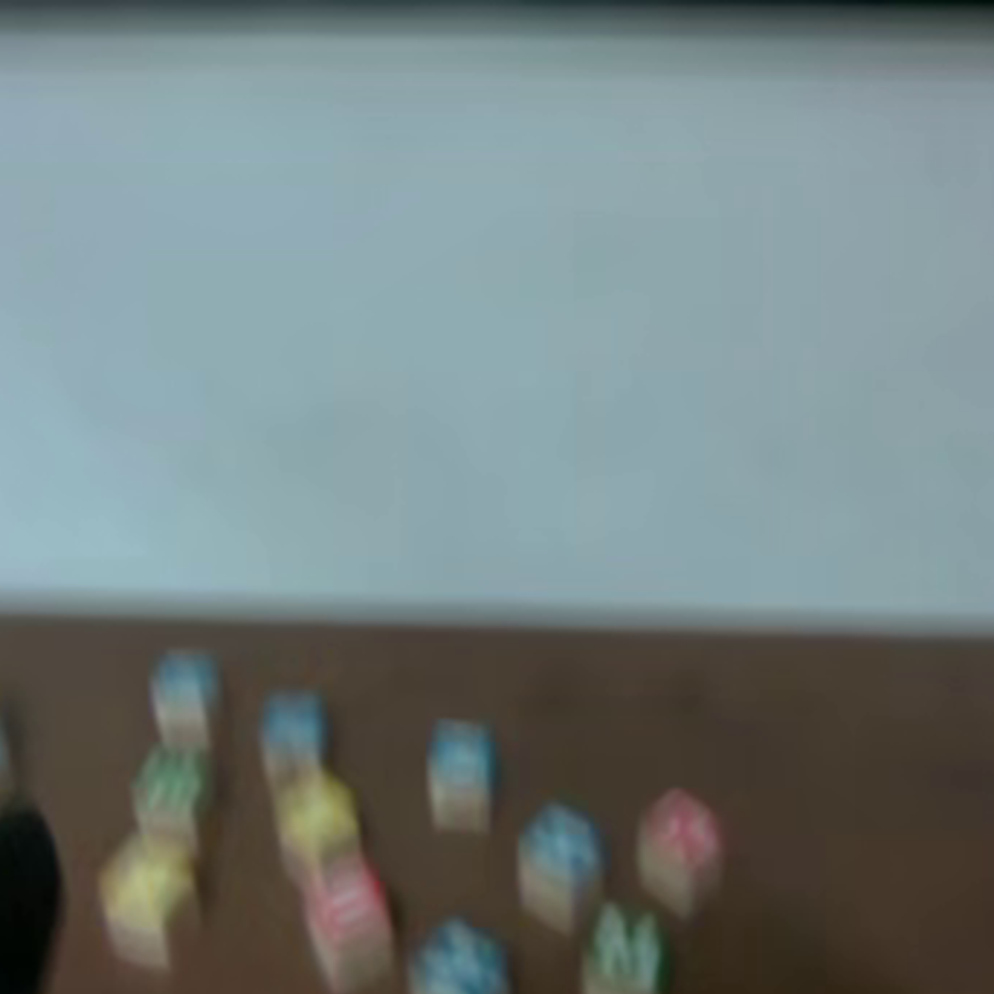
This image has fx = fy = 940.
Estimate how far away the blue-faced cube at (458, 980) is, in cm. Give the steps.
Physical size ≈ 3.8 cm
Opposite edges: (412, 980), (505, 980)
Apparent size = 505 − 412 = 93 px
Depth = focal length × physical size / apparent size = 940 × 3.8 / 93 = 38.4 cm
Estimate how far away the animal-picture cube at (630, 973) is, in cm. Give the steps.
Physical size ≈ 3.2 cm
Opposite edges: (587, 967), (665, 979)
Apparent size = √((665 − 587)² + (979 − 967)²) = 79 px
Depth = focal length × physical size / apparent size = 940 × 3.2 / 79 = 38.1 cm
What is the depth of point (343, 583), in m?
0.667
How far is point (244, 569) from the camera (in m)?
0.664
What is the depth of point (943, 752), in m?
0.555
